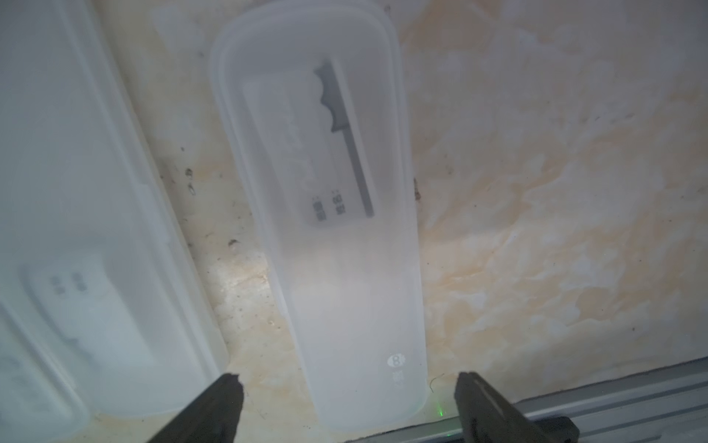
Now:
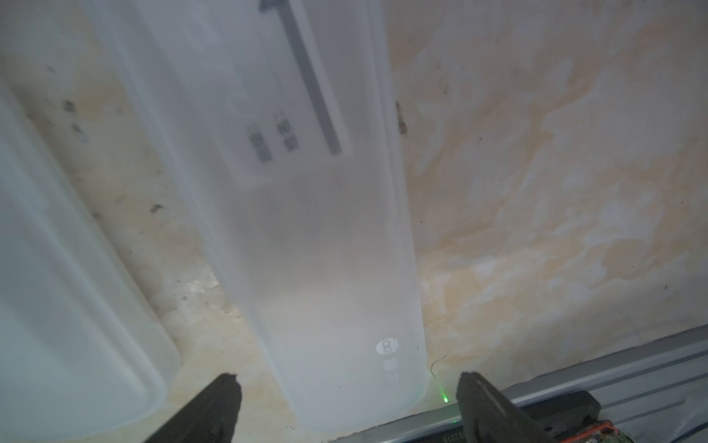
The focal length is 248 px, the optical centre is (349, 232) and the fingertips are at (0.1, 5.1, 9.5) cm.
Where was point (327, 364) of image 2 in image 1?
[344, 373]
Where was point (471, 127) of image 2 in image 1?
[468, 197]
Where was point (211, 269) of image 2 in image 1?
[266, 288]
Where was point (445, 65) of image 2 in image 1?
[450, 155]
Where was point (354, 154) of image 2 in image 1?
[383, 217]
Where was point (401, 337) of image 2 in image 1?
[408, 353]
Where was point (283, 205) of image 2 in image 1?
[326, 247]
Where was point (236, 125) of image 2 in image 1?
[304, 195]
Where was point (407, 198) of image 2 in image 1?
[418, 245]
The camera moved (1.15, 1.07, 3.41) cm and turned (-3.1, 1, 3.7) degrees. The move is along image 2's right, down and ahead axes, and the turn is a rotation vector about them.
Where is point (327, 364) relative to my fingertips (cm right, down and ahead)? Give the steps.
In image 1: (344, 373)
Lens distortion: small
Without the rotation = (344, 373) rotated by (3.1, -1, -3.7) degrees = (348, 356)
Parallax in x = 348 − 327 = 21 px
Pixels from centre = 348 − 349 = -1 px
Depth = (focal length × move right − pixels from centre × move ahead) / parallax = (248 × 1.15 − (-1) × 3.41) / 21 = (285.2 − (-3.41)) / 21 = 288.61 / 21 = 13.7 cm
Right of the camera ≈ -1.3 cm
Down from the camera ≈ 6.8 cm
Offset = (right, down, depth) − fingertips = (-1.3, 6.8, 13.7) − (0.1, 5.1, 9.5) = (-1.4, 1.7, 4.2) cm
Between the fingers? no
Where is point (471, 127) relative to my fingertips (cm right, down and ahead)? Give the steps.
In image 1: (468, 197)
Lens distortion: small, but non-square pixels can throw off triangulation
Estimated depth ≈ 10.1 cm
Right of the camera ≈ 4.9 cm
Down from the camera ≈ -4.0 cm
Offset = (right, down, depth) − fingertips = (4.9, -4.0, 10.1) − (0.1, 5.1, 9.5) = (4.8, -9.1, 0.6) cm
Between the fingers? no
